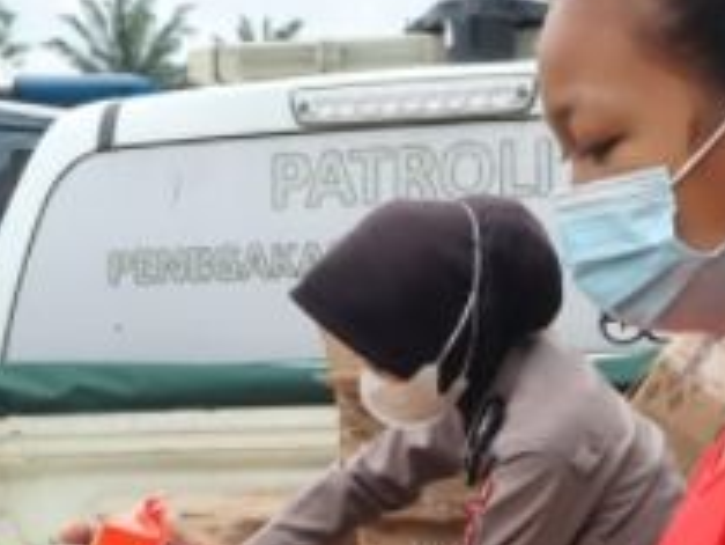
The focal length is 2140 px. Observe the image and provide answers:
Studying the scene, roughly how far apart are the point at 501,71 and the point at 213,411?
120 cm

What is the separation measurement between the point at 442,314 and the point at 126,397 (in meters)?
1.29

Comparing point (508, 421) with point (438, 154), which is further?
point (438, 154)

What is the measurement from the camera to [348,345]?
13.8 feet

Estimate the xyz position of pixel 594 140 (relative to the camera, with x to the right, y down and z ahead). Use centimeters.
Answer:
(16, -9, 158)

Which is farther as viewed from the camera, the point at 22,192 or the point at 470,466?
the point at 22,192

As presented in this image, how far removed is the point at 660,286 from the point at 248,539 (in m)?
3.24

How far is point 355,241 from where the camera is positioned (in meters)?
4.17

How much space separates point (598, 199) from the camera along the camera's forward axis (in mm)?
1585

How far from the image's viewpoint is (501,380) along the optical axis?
4.18 m

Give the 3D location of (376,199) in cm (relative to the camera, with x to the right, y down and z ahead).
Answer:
(3, -19, 567)

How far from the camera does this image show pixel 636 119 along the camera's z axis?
156cm

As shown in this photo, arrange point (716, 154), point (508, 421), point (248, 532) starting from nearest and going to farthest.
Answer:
point (716, 154) → point (508, 421) → point (248, 532)

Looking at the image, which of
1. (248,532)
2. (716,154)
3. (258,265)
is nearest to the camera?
(716,154)

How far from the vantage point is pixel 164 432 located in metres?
5.17

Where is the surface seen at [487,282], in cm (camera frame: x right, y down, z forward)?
(23, 2, 414)

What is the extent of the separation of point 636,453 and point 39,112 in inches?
244

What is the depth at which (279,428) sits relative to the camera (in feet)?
17.0

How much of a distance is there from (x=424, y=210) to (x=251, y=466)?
1.18 m

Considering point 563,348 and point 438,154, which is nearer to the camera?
point 563,348

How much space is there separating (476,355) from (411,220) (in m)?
0.29

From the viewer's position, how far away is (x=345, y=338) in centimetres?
418

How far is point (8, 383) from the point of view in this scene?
5231mm
